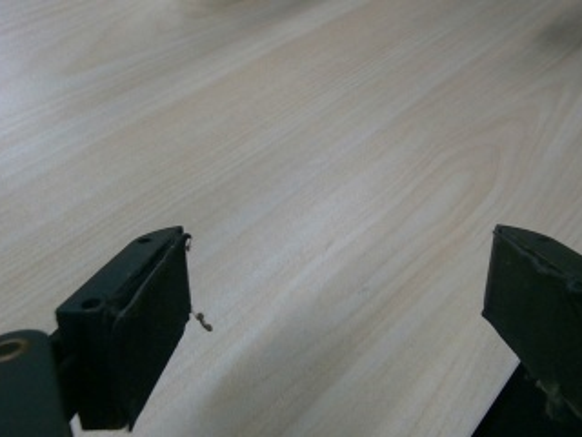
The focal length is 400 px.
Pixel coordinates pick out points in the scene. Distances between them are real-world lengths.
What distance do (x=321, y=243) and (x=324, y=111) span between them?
0.078m

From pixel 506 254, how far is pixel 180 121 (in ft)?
0.527

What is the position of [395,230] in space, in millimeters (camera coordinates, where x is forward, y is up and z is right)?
(171, -5, 46)

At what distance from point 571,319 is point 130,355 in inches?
2.99

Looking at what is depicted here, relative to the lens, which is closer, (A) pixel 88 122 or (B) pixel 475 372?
(B) pixel 475 372

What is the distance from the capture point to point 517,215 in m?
0.179

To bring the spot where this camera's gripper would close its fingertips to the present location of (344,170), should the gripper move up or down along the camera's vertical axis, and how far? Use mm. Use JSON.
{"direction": "up", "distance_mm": 30}

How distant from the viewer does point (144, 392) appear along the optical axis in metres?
0.073

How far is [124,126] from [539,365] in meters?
0.187

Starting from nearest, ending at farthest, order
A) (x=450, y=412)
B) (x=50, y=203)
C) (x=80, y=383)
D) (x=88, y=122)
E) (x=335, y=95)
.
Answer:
(x=80, y=383)
(x=450, y=412)
(x=50, y=203)
(x=88, y=122)
(x=335, y=95)

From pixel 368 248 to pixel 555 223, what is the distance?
0.304 ft

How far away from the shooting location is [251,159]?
185 millimetres

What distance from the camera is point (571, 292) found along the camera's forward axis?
6.5 cm

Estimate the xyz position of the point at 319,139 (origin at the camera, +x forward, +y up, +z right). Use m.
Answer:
(0.195, 0.039, 0.014)

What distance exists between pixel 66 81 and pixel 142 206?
0.300 ft

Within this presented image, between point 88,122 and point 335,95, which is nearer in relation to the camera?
point 88,122

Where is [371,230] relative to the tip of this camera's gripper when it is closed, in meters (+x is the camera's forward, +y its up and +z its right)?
(0.056, 0.002, 0.021)

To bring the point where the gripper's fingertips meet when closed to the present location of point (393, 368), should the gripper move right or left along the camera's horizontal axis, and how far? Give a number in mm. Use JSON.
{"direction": "right", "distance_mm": 23}

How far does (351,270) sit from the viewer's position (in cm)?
15.8

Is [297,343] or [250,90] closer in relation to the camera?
[297,343]

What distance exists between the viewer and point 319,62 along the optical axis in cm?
22.6

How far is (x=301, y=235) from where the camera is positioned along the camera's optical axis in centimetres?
16.5

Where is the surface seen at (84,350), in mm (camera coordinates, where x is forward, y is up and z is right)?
(63, -21, -32)

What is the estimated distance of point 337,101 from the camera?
21.0cm

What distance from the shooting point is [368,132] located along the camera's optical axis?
199mm

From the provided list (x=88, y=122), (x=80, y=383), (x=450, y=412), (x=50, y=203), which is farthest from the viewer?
(x=88, y=122)

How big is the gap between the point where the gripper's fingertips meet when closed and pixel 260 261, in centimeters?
5.3
